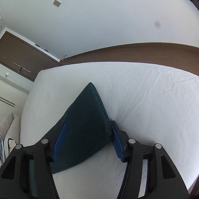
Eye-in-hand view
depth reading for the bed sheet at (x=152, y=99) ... 11.0 centimetres.
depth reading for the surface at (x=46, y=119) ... 29.6 centimetres.
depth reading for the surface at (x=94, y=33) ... 99.2 centimetres.
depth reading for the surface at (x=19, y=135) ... 71.3 centimetres.
